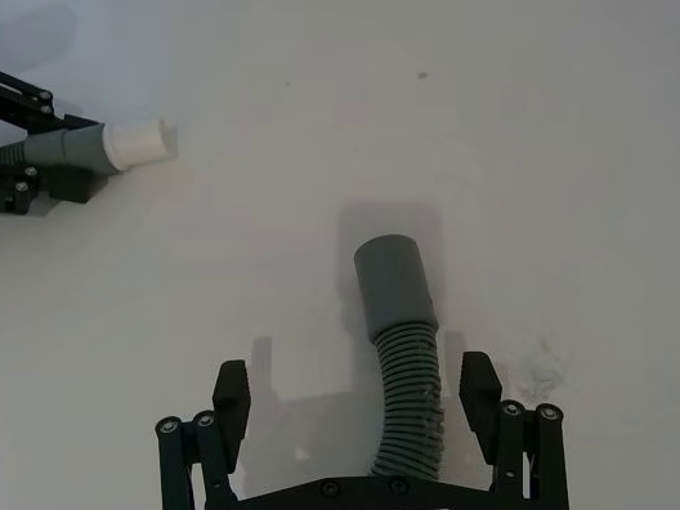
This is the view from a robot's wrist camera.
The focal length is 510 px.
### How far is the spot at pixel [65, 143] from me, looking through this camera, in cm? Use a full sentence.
The camera sees the spot at pixel [65, 143] at a depth of 25.7 centimetres.

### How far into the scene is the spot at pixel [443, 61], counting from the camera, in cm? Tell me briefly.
The depth of the spot at pixel [443, 61] is 29.7 centimetres.

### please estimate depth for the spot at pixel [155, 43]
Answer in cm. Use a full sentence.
The range from the camera to the spot at pixel [155, 43] is 32.5 centimetres.

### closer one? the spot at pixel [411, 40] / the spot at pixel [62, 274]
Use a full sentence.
When the spot at pixel [411, 40] and the spot at pixel [62, 274] are compared by distance to the camera, the closer is the spot at pixel [62, 274].

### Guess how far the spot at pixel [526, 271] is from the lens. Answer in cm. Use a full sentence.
The camera is separated from the spot at pixel [526, 271] by 23.8 centimetres.

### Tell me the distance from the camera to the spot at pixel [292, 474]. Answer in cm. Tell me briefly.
The depth of the spot at pixel [292, 474] is 20.7 centimetres.

